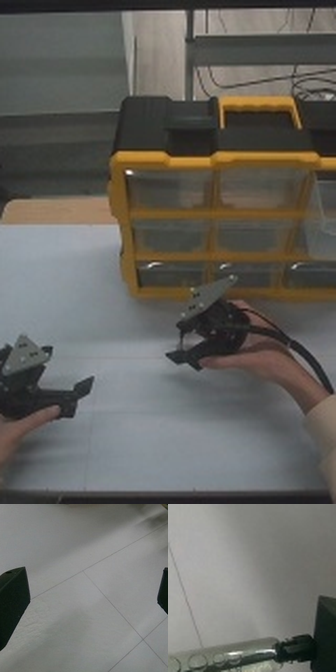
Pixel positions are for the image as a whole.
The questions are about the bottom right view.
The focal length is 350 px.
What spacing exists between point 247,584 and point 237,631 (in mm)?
23

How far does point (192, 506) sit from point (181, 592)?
4.9 centimetres

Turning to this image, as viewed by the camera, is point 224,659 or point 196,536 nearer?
point 224,659

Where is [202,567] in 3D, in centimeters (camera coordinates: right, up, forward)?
(-2.3, 0.9, 15.9)

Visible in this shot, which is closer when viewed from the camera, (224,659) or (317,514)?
(224,659)

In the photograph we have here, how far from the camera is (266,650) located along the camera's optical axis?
0.086 meters

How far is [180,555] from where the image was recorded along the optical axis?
0.160m

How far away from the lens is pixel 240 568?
161 mm

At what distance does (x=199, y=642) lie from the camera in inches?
5.59

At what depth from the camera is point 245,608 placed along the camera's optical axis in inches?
5.97

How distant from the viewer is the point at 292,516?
178mm

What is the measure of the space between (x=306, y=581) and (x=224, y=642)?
47 millimetres

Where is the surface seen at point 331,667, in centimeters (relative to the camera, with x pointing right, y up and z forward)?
(2.0, -2.0, 9.0)

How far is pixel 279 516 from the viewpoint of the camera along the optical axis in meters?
0.177

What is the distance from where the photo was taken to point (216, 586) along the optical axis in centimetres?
15.5

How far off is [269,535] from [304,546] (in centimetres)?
1.7

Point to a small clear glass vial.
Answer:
(216,669)
